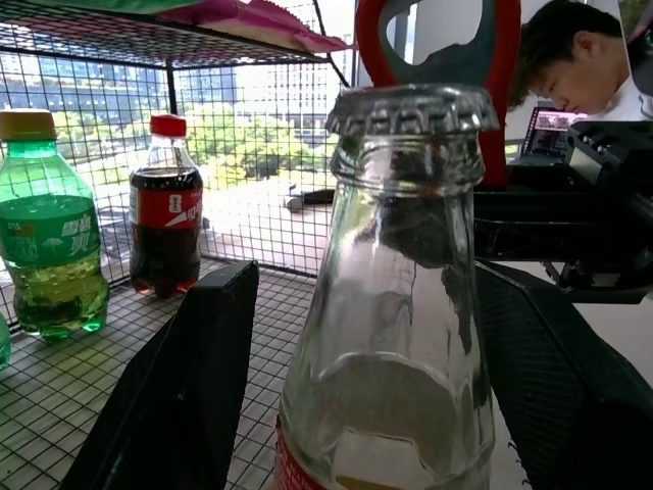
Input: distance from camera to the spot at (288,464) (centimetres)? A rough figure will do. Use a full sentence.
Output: The z-distance from the camera to the spot at (288,464) is 9 centimetres.
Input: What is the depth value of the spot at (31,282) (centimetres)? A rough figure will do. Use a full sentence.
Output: Measured from the camera, the spot at (31,282) is 27 centimetres away.
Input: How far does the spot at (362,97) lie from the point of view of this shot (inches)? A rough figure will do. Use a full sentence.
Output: The spot at (362,97) is at a depth of 3 inches.
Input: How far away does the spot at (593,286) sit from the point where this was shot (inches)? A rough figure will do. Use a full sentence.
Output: The spot at (593,286) sits 5 inches from the camera.
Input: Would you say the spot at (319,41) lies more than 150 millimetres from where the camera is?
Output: Yes
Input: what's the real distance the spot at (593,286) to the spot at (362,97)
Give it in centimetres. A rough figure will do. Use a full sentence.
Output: The segment joining the spot at (593,286) and the spot at (362,97) has a length of 11 centimetres.
